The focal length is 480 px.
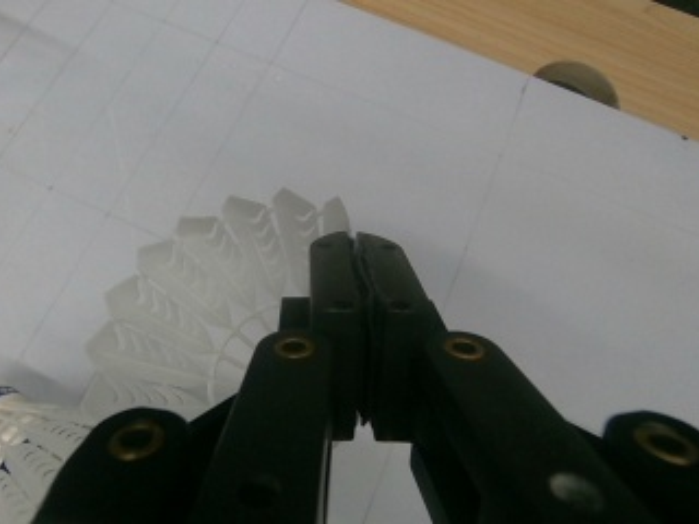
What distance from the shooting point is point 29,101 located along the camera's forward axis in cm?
21.4

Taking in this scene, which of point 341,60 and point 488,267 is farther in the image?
point 341,60

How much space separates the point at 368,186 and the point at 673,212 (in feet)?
0.467

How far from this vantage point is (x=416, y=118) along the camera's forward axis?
0.231 m

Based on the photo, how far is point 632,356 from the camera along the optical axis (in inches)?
8.23

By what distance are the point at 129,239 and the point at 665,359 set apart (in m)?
0.235

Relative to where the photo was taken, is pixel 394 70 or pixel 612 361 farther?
pixel 394 70

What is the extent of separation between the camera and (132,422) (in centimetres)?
5.8

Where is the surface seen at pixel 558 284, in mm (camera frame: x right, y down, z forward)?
(90, 10, 214)

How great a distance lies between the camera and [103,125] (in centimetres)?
21.4

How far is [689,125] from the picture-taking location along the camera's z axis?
10.35 inches

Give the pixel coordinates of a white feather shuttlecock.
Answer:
[182,317]

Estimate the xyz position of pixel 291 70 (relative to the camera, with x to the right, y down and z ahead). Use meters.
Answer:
(-0.029, -0.094, 0.232)

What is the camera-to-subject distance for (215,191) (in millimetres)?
210

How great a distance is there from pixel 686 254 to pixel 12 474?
28.1 centimetres

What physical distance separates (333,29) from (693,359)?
224 millimetres

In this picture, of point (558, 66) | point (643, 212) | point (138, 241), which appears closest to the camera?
point (138, 241)

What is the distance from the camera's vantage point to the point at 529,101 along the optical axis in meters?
0.239
